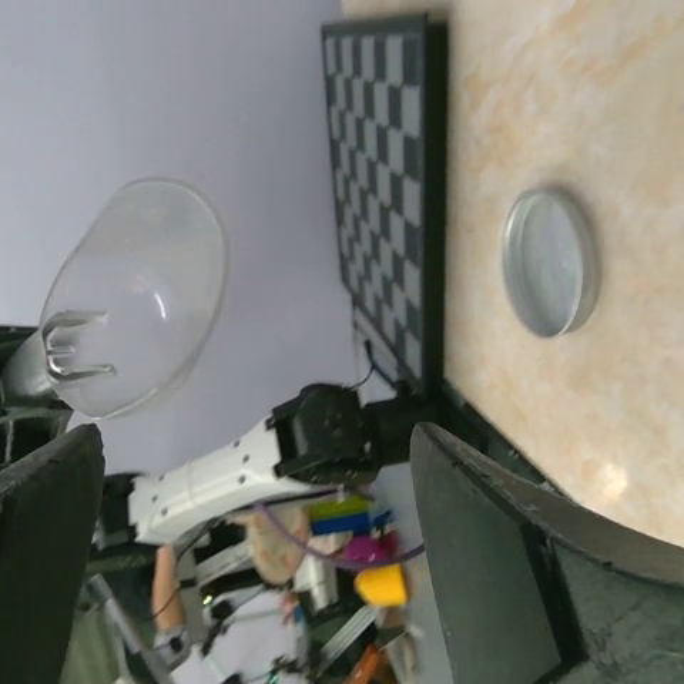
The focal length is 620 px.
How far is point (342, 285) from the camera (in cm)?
85.2
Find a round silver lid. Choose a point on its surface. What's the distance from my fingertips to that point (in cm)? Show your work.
Where the fingertips would meet: at (257, 431), depth ≈ 14.9 cm
Round silver lid: at (549, 262), depth ≈ 35.9 cm
Ahead = object depth − fingertip depth = 35.9 − 14.9 = 21.0 cm
Right of the fingertips ≈ 16.5 cm
Down from the fingertips ≈ -6.9 cm
Total distance = √(ahead² + right² + down²) = √(21.0² + 16.5² + (-6.9)²) = 27.6 cm
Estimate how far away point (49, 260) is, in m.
0.775
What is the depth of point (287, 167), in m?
0.780
